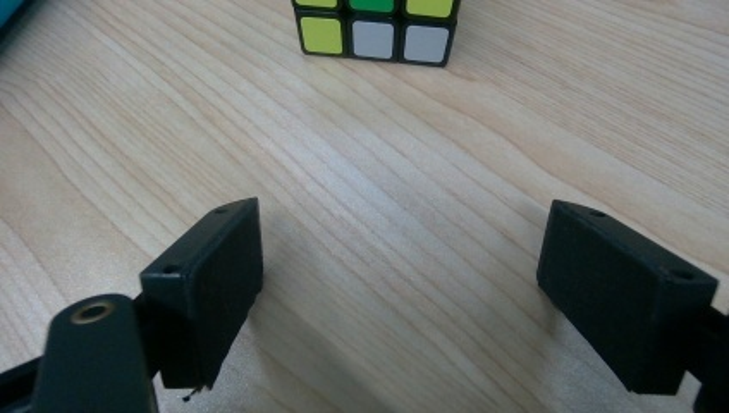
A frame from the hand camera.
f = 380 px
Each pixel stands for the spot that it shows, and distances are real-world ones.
(1) how far between the spot at pixel (423, 123) and the spot at pixel (346, 186)
Solution: Approximately 3.6 cm.
(2) Where along the depth axis is the spot at pixel (609, 281), counting from the camera?
Solution: About 6.9 cm.
(3) For this image, determine the depth of the spot at pixel (477, 164).
Solution: 11.9 cm or so.
(4) At what distance from the camera does the spot at pixel (346, 186) appear?
Solution: Around 11.5 cm.
(5) How far off is the spot at pixel (306, 365) from whoever took this picture?
Solution: I'd estimate 9.1 cm.
(6) Depth reading at the spot at pixel (403, 257)?
Solution: 10.4 cm or so.
(7) How far is the spot at pixel (609, 281) away from the spot at pixel (477, 164)?
Solution: About 5.8 cm apart.
